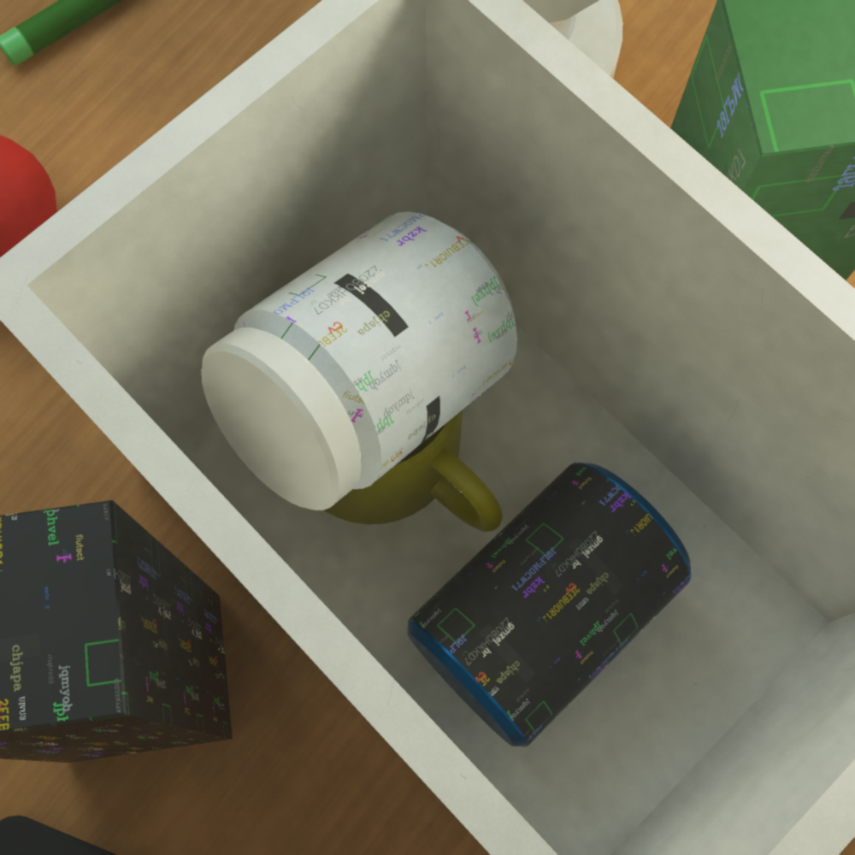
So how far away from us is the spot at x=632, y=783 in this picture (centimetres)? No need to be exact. 54 centimetres.
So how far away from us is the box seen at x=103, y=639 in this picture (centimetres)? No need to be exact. 36 centimetres.
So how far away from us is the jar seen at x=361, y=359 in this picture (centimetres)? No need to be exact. 41 centimetres.
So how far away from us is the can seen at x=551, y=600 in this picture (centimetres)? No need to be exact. 49 centimetres.
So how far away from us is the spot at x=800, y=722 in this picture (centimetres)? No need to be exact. 43 centimetres.
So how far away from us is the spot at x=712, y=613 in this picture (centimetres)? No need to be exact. 56 centimetres.
